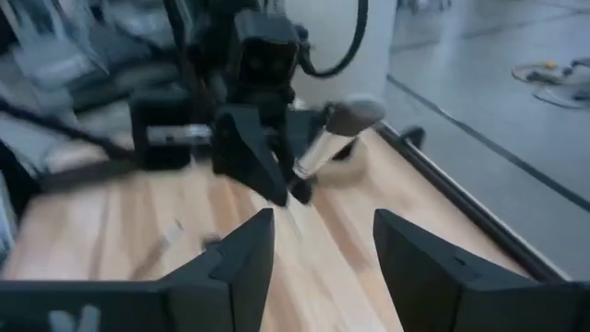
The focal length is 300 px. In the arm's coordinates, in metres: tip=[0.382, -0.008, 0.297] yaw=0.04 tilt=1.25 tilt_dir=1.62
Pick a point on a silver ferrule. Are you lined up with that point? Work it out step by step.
Silver ferrule: at (328, 143)
Going straight down, the gripper lands: below the picture
Gap right in the picture: about 0.005 m
Gap up in the picture: about 0.040 m
Picture right, in the arm's axes = (cos(yaw), sin(yaw)) = (cos(0.04), sin(0.04)) = (0.999, 0.040)
Picture up, in the arm's axes = (-sin(yaw), cos(yaw)) = (-0.040, 0.999)
Move = gap right * picture right + gap up * picture up = 0.005 * (0.999, 0.040) + 0.040 * (-0.040, 0.999) = (0.003, 0.040) m
Target = tip + move = (0.382, -0.008) + (0.003, 0.040) = (0.385, 0.032) m
Length of the move = sqrt(0.003^2 + 0.040^2) = 0.040 m
Lined up (within 0.02 m)? 0.040 >= 0.02, so no
